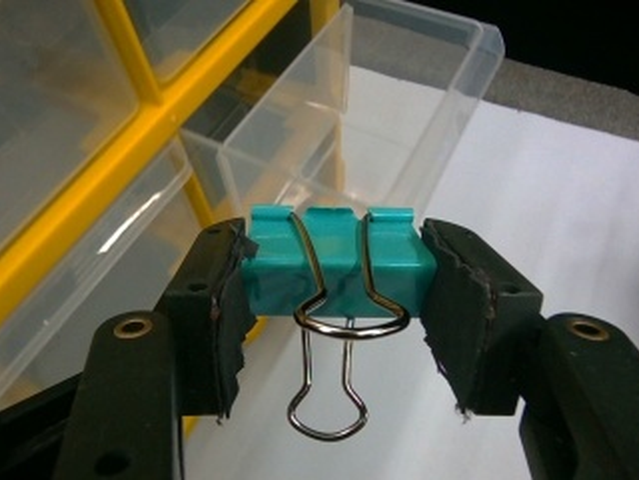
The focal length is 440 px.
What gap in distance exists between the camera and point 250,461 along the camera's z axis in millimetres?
287

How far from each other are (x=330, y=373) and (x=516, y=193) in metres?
0.231

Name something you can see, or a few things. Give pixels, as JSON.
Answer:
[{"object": "teal binder clip", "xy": [334, 269]}]

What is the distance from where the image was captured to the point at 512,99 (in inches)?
48.71

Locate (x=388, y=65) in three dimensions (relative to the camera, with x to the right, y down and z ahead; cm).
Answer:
(3.9, -10.0, 25.1)

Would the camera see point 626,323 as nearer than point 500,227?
Yes

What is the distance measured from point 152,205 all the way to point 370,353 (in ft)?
0.699

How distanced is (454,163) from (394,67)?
18.8 centimetres

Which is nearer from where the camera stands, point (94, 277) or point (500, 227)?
point (94, 277)

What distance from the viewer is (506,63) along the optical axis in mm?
1282

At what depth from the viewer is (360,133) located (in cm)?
43.7

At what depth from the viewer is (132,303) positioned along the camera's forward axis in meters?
0.193

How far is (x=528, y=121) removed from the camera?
1.439 feet

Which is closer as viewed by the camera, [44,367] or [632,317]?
[44,367]

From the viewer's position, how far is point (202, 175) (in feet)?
0.614

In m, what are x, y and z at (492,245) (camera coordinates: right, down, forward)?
(0.143, 0.004, 0.369)

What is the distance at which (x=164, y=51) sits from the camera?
6.00 inches

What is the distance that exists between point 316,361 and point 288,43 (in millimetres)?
218
